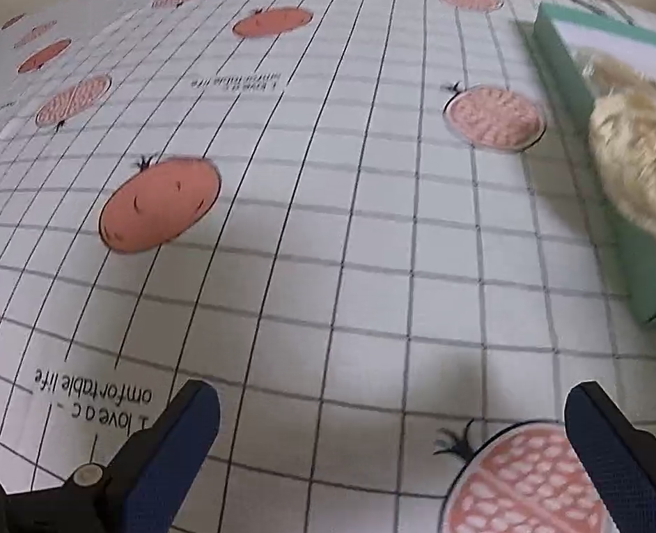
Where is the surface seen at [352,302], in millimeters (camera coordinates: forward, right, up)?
(168, 9, -14)

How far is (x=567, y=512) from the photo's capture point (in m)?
0.112

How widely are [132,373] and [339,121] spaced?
0.170m

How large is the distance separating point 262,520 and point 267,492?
10 mm

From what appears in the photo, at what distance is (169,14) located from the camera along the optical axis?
371 mm

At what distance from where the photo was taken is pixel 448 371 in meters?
0.148

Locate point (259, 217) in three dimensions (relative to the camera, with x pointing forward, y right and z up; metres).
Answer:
(0.197, -0.032, 0.022)

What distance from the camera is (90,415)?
14.7 centimetres

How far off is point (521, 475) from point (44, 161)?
0.326 metres

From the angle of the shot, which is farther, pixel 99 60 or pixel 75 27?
pixel 75 27

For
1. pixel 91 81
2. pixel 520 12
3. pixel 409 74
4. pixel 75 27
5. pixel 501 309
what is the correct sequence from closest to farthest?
pixel 501 309 < pixel 409 74 < pixel 91 81 < pixel 520 12 < pixel 75 27

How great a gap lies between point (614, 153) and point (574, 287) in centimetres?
6.2

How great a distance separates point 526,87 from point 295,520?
0.929 ft

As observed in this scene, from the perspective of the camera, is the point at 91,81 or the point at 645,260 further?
the point at 91,81

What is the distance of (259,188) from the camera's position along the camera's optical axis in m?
0.208

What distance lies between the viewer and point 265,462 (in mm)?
135

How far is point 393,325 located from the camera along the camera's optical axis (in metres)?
0.161

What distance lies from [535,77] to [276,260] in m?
0.227

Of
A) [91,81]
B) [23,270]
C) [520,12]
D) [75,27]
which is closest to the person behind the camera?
[23,270]

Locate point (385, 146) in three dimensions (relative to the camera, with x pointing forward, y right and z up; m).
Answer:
(0.219, 0.029, 0.063)

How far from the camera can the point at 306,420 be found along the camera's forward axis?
0.468 feet

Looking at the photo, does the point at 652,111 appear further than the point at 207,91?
No

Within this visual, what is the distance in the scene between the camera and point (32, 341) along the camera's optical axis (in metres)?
0.167
